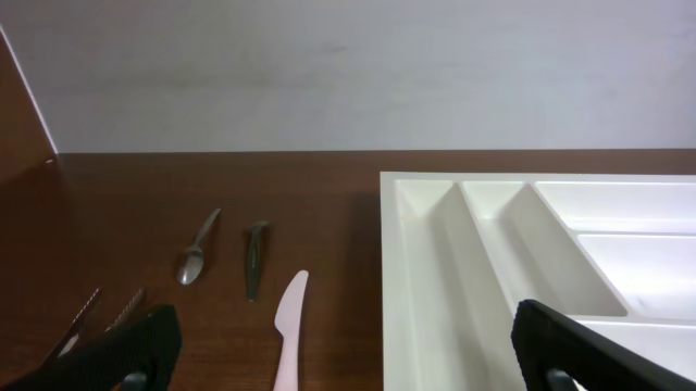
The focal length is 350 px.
the point at x=576, y=343 distance to camera ... 0.070 m
the point at x=544, y=33 range from camera ... 0.525 m
the point at x=95, y=179/the point at x=380, y=286 farther from lens ... the point at x=95, y=179
the point at x=159, y=90 z distance from camera ... 0.572 m
